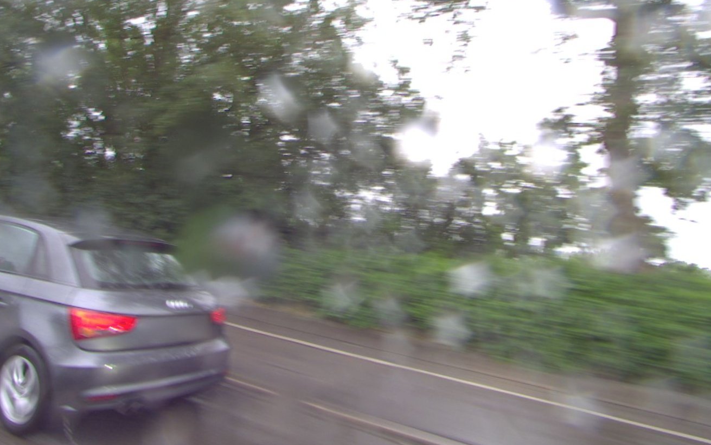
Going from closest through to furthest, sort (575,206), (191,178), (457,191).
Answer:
(191,178) < (575,206) < (457,191)

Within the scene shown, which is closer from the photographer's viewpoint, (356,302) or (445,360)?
(445,360)

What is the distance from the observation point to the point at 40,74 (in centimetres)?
1532

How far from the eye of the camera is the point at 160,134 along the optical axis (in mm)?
11020

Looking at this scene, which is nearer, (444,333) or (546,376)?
(546,376)

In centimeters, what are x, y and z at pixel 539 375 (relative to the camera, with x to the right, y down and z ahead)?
(250, 201, 743)

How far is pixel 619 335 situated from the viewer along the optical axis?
24.0ft

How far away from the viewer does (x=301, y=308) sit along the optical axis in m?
9.90

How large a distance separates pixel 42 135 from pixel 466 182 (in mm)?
11277

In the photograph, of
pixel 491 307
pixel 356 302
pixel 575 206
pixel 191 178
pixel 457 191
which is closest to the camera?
pixel 491 307

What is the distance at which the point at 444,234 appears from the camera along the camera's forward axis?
15.5 m

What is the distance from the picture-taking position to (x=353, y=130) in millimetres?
13573

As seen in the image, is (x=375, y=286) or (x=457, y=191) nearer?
(x=375, y=286)

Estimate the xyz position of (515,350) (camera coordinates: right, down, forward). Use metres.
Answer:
(2.37, 1.85, 8.10)

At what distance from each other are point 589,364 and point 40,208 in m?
13.1

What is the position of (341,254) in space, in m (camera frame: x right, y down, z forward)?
(-0.28, 0.61, 10.35)

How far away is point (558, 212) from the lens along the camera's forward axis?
14.8 metres

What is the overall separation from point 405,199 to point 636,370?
17.9 ft

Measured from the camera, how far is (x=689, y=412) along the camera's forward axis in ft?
21.0

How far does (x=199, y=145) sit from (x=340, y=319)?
504cm

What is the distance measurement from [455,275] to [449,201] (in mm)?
5325

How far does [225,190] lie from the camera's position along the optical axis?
36.7 ft

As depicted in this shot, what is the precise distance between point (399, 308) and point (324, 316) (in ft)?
4.61
